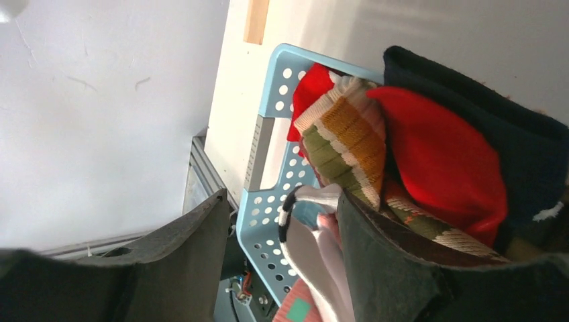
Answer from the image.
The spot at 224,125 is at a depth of 52 centimeters.
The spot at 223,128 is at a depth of 53 centimeters.
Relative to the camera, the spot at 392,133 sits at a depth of 16 centimeters.
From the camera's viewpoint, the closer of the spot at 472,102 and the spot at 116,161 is the spot at 472,102.
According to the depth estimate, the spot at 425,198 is 15 centimeters from the camera.
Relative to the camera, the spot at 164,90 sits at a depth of 57 centimeters.
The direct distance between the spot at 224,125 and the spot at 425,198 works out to 43 centimeters.
